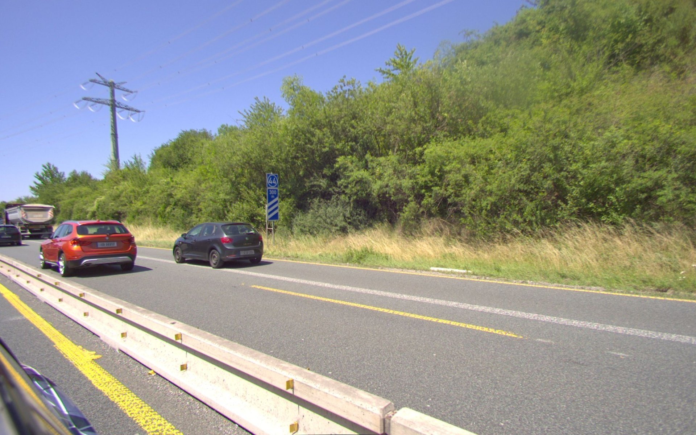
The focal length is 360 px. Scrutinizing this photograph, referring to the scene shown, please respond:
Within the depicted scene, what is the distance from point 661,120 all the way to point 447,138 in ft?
23.4

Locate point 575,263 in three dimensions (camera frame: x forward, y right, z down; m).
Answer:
(8.60, 5.54, 1.10)

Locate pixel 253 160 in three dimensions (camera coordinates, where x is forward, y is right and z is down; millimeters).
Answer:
(20327, -4975, -3081)

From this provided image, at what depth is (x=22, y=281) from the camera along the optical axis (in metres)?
8.50

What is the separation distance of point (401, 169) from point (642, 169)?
771cm

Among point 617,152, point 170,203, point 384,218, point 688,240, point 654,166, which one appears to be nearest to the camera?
point 688,240

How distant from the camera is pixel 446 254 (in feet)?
36.3

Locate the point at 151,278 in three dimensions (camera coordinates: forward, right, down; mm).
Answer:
(9634, -5081, 1610)

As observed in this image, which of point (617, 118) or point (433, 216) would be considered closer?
point (617, 118)

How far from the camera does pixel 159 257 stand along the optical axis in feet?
30.5

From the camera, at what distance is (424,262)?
35.1 ft

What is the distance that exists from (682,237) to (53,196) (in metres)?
67.9

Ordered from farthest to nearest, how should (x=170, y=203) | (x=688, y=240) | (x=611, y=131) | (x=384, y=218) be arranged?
(x=170, y=203) > (x=384, y=218) > (x=611, y=131) > (x=688, y=240)

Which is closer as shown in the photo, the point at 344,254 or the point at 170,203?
the point at 344,254

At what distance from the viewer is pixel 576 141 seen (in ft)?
35.8

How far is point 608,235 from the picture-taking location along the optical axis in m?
9.93

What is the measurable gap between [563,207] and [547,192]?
1229 mm

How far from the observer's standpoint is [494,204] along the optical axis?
12.1 meters

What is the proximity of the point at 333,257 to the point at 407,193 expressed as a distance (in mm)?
4620

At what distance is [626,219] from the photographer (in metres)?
9.81

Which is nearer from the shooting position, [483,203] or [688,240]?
[688,240]

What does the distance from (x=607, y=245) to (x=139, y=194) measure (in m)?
38.9

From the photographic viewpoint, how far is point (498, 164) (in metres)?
12.7
